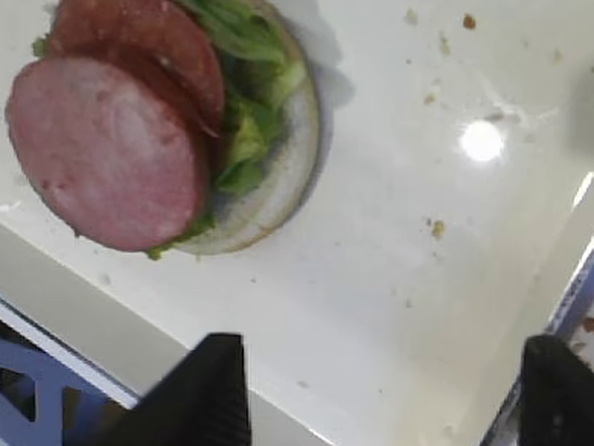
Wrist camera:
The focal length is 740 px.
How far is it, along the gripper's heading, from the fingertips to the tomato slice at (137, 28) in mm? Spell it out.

one hundred four millimetres

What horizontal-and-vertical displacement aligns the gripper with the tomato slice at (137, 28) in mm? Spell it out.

left by sixty-five millimetres, then up by forty millimetres

